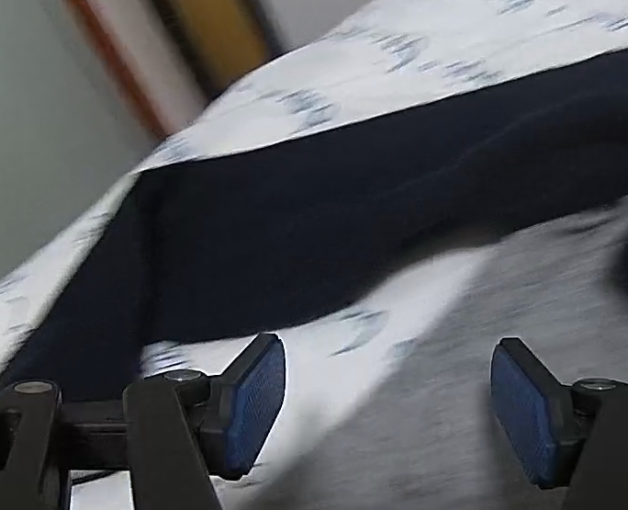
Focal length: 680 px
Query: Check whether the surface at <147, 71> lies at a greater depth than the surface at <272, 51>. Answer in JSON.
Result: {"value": true}
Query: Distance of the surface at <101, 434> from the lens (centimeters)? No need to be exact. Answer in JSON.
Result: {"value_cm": 9}
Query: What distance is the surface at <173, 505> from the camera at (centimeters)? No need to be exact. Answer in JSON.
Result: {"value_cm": 7}
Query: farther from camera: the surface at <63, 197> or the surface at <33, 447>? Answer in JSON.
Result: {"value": "surface at <63, 197>"}
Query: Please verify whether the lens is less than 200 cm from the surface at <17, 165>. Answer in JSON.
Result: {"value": true}
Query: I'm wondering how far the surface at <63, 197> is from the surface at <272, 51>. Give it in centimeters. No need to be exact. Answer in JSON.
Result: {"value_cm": 42}
